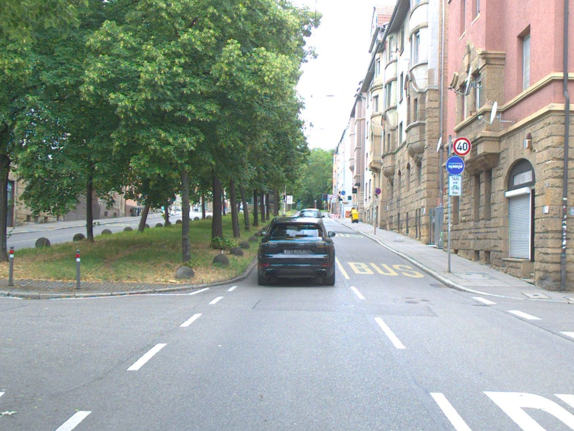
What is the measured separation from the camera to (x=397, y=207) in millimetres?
48409

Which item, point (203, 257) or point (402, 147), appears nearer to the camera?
point (203, 257)

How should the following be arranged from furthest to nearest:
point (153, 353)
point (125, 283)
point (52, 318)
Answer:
point (125, 283) > point (52, 318) > point (153, 353)

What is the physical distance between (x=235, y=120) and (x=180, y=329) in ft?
35.1

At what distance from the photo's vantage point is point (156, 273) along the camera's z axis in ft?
60.4

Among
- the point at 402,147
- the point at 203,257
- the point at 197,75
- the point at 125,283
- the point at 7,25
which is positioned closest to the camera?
the point at 7,25

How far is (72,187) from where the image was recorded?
18244 mm

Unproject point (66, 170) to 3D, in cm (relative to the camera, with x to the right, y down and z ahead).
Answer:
(-560, -108, 1793)

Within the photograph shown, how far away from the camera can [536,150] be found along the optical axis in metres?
19.4

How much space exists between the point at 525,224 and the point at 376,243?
1721 cm

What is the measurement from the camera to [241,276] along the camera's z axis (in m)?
19.4

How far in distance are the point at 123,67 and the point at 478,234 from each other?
48.8ft

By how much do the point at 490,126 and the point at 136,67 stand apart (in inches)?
476

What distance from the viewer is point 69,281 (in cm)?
1726

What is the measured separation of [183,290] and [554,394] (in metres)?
11.2

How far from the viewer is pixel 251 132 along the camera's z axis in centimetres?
1898

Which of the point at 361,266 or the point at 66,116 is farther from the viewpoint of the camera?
the point at 361,266

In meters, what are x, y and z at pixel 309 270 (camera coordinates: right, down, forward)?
(0.55, 1.26, 16.42)

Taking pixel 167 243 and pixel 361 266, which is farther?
pixel 167 243

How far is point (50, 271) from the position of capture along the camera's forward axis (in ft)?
57.9

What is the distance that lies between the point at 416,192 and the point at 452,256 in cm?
1312

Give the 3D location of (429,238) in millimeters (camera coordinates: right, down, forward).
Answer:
(7668, 1187, 36764)

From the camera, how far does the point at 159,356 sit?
786 centimetres
